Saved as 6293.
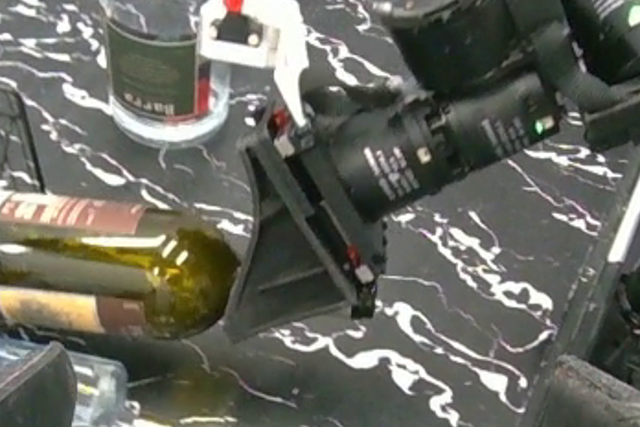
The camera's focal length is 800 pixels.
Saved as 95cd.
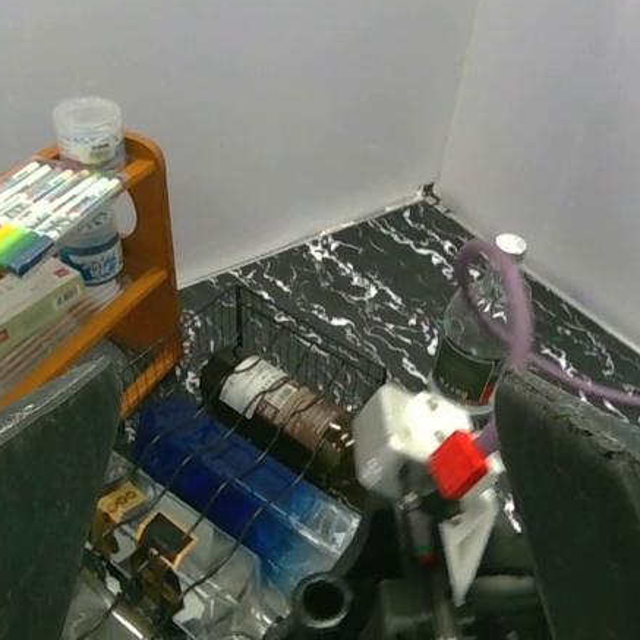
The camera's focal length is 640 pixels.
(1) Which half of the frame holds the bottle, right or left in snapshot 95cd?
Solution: Right.
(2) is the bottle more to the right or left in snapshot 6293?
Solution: Left.
